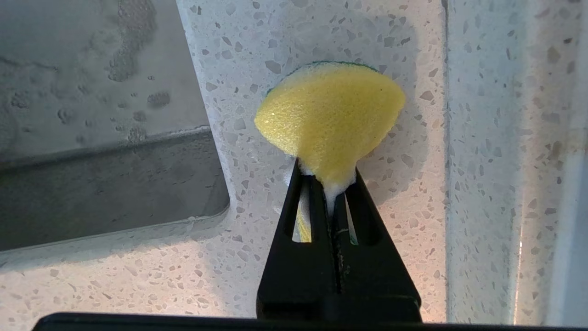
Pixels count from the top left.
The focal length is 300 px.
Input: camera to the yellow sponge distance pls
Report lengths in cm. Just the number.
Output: 10.0
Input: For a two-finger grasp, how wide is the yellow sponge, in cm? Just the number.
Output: 4.0
